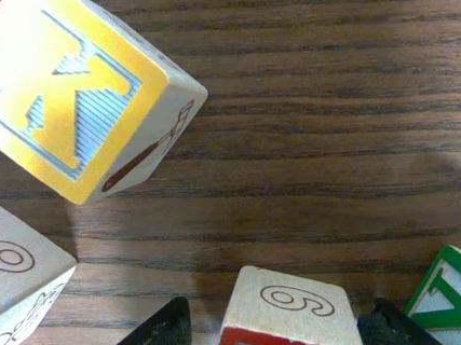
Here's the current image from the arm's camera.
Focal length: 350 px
What's the lateral misalignment of the block near (0, 271) relative to the jaws, in cm?
6.2 left
What is the depth value of the block near (0, 271), in cm?
7.9
